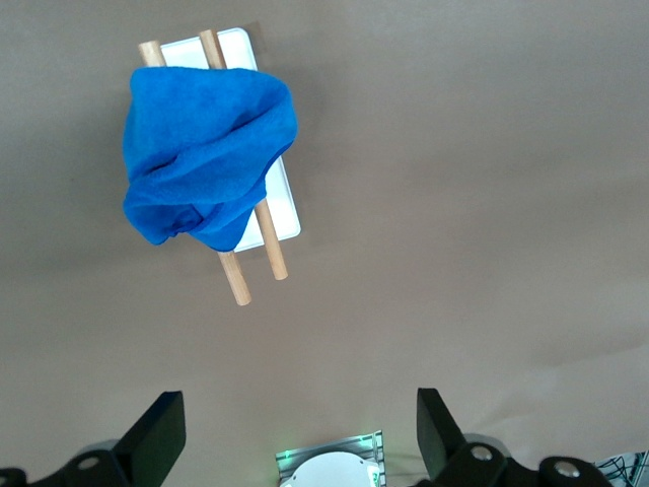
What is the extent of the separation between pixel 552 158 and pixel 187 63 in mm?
464

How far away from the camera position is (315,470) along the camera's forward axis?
0.681m

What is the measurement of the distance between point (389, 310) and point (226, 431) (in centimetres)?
33.5

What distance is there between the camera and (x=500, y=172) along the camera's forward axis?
1.697 feet

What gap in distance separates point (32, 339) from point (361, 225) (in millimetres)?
455

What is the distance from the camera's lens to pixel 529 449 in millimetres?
809

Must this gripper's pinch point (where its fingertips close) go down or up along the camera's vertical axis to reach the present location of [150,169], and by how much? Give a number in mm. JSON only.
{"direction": "up", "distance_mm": 119}

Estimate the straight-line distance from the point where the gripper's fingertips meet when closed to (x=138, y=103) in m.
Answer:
0.238

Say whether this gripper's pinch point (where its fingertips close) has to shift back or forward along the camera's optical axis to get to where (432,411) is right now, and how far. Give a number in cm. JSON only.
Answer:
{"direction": "back", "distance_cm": 3.6}

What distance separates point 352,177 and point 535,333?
1.418ft

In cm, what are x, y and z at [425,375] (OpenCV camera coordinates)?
(16.5, 21.5, 66.0)

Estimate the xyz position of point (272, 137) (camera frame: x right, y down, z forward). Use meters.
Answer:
(-0.048, -0.096, 0.341)

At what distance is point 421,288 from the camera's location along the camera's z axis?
1.898 ft

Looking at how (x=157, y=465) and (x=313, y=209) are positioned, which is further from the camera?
(x=313, y=209)

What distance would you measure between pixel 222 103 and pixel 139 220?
11.3cm

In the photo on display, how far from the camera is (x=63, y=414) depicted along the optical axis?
57.1cm

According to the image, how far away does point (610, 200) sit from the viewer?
56.6 cm

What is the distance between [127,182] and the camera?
44.4 cm

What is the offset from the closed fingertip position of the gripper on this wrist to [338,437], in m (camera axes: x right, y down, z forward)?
(0.029, 0.273, 0.527)

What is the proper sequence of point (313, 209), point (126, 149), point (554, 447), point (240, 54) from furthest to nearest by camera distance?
point (554, 447)
point (313, 209)
point (240, 54)
point (126, 149)

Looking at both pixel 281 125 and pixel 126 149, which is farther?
pixel 281 125

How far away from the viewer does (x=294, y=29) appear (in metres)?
0.405

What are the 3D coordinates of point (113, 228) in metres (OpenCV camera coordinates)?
(-0.255, -0.023, 0.464)

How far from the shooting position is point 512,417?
0.752m

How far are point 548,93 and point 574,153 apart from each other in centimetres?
9.7

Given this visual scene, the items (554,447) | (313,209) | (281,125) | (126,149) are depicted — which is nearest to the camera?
(126,149)

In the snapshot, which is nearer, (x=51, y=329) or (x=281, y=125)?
(x=281, y=125)
